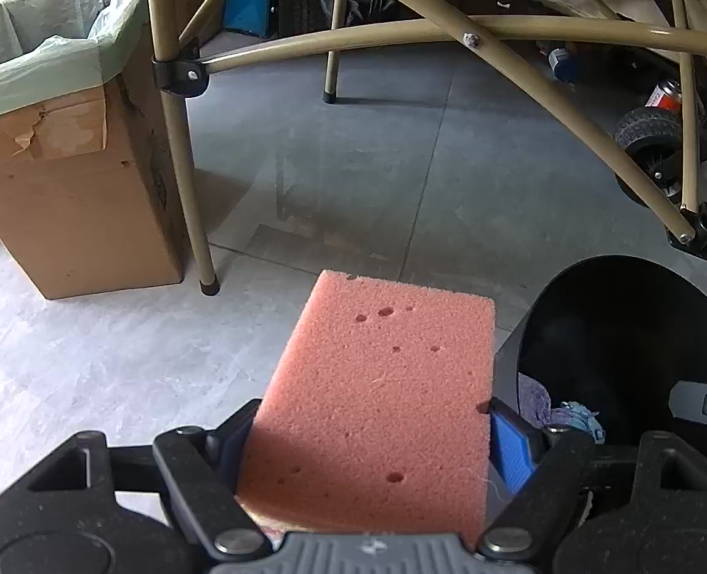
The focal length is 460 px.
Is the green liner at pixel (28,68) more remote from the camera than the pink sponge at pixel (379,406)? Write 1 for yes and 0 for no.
1

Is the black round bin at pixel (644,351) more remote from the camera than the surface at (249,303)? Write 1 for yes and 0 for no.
0

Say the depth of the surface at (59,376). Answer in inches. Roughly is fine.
18 in

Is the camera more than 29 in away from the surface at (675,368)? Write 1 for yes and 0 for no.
0

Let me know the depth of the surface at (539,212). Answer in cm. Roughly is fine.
68 cm

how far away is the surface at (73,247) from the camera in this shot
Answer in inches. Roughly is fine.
18 in

